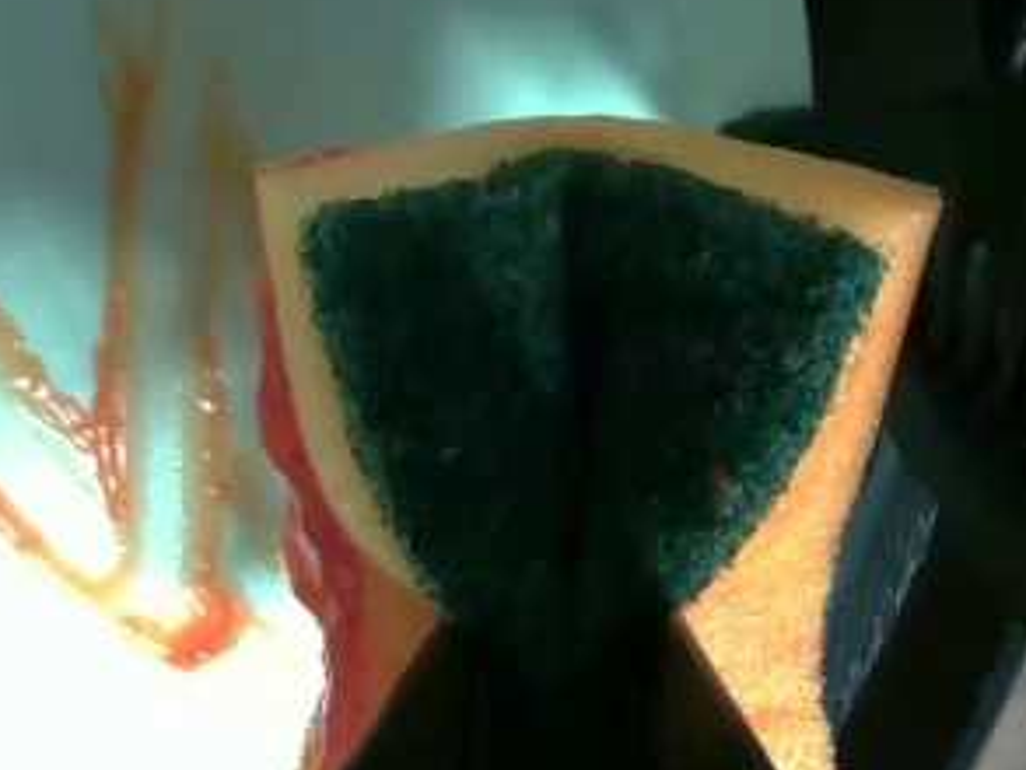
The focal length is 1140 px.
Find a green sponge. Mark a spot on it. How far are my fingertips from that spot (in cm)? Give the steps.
Where the fingertips would meet: at (542, 644), depth ≈ 9.5 cm
Green sponge: at (590, 320), depth ≈ 8.1 cm
Ahead = object depth - fingertip depth = 8.1 - 9.5 = -1.4 cm
Right of the fingertips ≈ 0.4 cm
Down from the fingertips ≈ -2.8 cm
Distance = √(ahead² + right² + down²) = √((-1.4)² + 0.4² + (-2.8)²) = 3.2 cm
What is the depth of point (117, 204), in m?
0.125
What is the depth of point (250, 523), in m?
0.140
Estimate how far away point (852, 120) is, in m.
0.137
